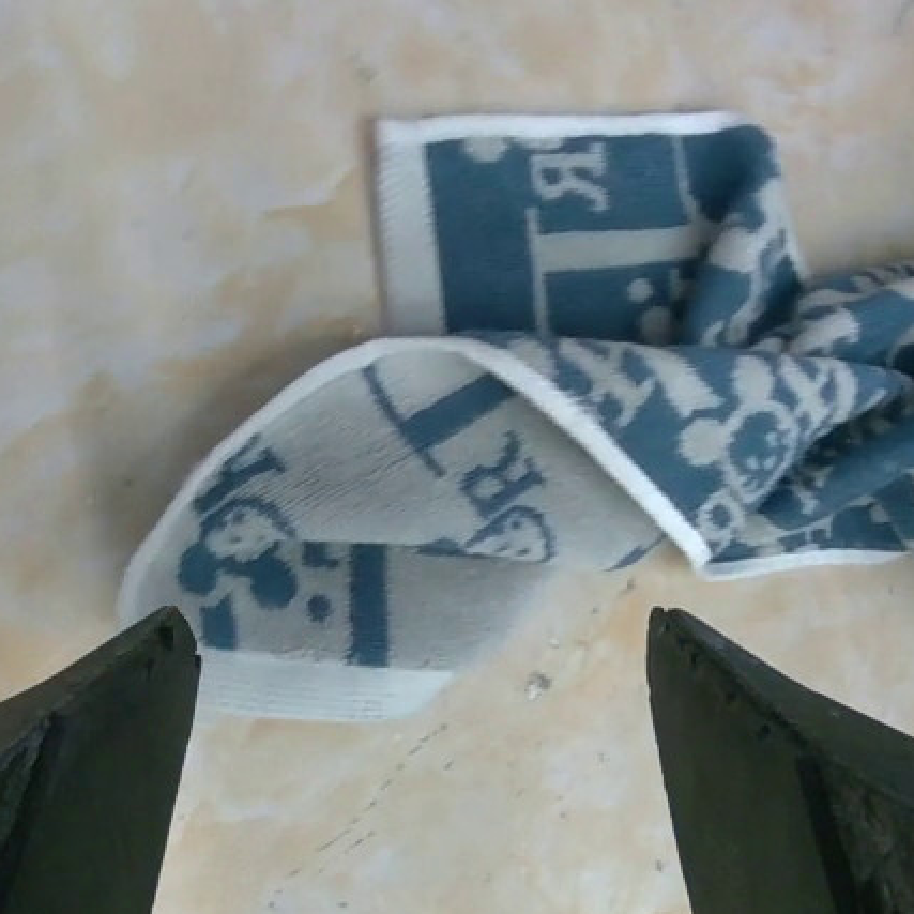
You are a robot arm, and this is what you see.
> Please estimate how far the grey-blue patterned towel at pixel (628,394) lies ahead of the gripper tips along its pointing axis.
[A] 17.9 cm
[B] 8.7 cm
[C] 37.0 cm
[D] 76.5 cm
[B] 8.7 cm
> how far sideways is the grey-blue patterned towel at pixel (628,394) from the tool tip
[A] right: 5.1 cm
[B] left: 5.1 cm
[A] right: 5.1 cm
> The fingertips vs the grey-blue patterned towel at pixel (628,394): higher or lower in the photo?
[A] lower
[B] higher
[A] lower
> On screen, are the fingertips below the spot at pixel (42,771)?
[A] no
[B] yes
[A] no
